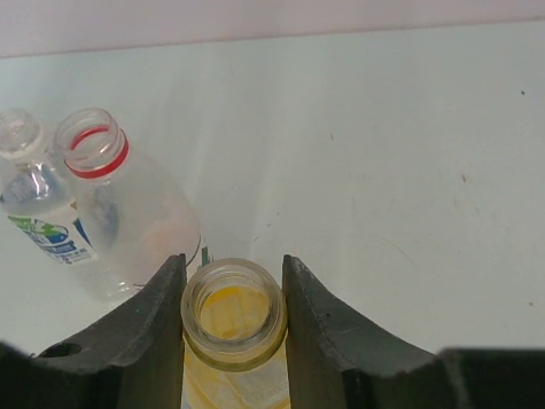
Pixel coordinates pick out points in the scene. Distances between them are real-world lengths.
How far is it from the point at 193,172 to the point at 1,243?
0.211 metres

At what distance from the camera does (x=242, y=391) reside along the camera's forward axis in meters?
0.142

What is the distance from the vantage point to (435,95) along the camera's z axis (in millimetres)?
499

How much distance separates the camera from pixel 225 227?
1.398ft

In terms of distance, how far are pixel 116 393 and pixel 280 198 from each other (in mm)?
383

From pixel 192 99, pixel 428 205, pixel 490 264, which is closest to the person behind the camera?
pixel 490 264

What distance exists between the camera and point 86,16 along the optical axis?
580 millimetres

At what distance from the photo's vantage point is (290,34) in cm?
59.2

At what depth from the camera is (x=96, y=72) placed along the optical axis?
584 millimetres

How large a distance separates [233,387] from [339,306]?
0.059m

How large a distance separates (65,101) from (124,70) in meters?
0.085

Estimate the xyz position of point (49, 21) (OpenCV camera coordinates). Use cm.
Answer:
(-30.0, -24.7, 58.6)

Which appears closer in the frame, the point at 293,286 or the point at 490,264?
the point at 293,286

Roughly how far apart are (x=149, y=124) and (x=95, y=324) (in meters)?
0.460

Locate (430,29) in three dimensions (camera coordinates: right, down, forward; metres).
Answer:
(0.191, -0.213, 0.563)

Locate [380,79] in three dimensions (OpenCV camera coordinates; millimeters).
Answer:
(121, -141, 520)

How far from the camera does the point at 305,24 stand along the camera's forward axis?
1.909 ft

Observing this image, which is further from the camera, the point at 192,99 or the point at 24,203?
the point at 192,99

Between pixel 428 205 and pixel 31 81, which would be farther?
pixel 31 81

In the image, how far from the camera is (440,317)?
0.359 metres

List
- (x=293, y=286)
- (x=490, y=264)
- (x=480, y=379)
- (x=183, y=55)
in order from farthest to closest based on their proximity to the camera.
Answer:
(x=183, y=55)
(x=490, y=264)
(x=293, y=286)
(x=480, y=379)

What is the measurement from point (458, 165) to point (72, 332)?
1.273 ft

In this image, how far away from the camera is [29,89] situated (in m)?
0.580
